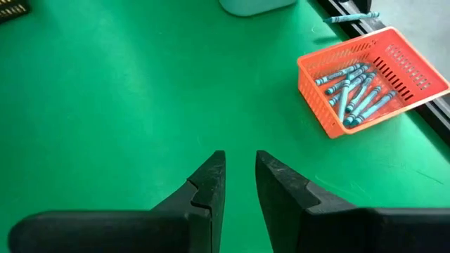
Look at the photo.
Query: Were the photo reflected across its vertical midline, where would the blue crayon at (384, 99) end up, left or right?
(1) right (2) left
Result: (2)
Query: In the camera image, with column numbers increasing leftward, does the blue crayon have a larger or smaller column number than the gripper?
(1) larger (2) smaller
Result: (2)
Query: After a horizontal flip of this frame, like a selfie preview, where would the orange basket at (380, 49) appear: right or left?
(1) left (2) right
Result: (1)
